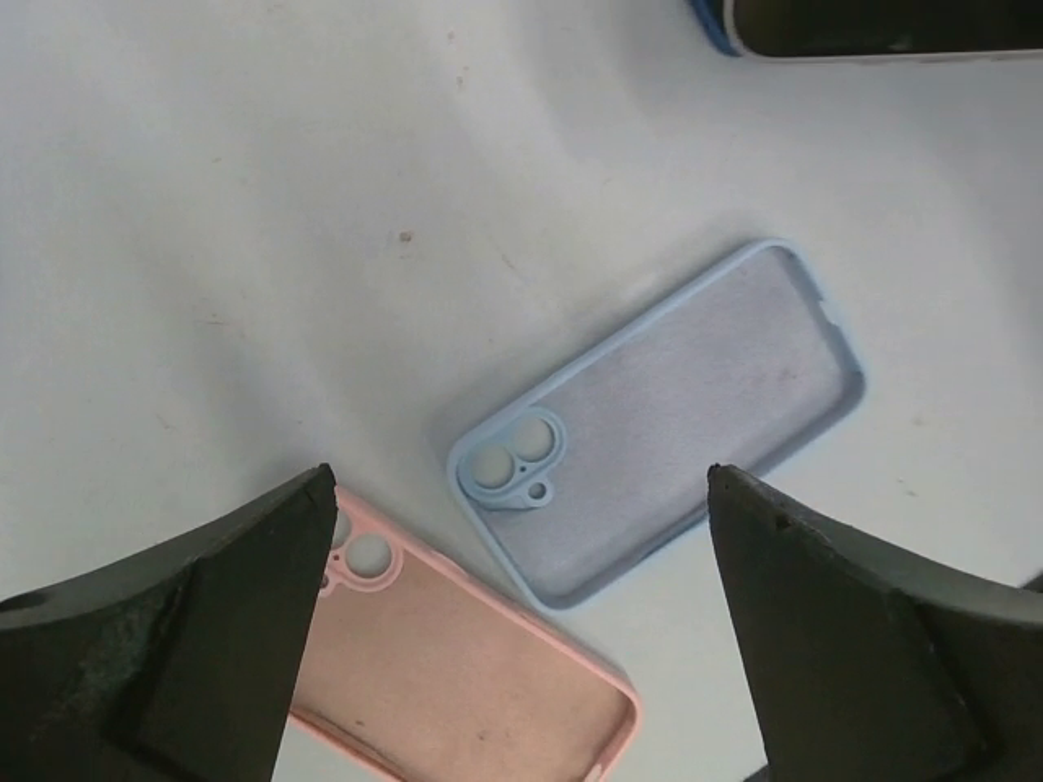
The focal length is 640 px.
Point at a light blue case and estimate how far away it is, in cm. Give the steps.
Pixel: (580, 479)
Edge pixels: (486, 542), (831, 311)
Size in pixels = sqrt((831 - 486)**2 + (542 - 311)**2) = 415 px
True size ~ 15.7 cm
Distance from the camera = focal length * true size / size in pixels = 640 * 15.7 / 415 = 24.2 cm
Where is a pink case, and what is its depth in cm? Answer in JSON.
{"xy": [432, 680], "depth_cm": 23.0}
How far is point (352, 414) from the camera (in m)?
0.224
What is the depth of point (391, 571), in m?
0.226
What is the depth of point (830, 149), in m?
0.239
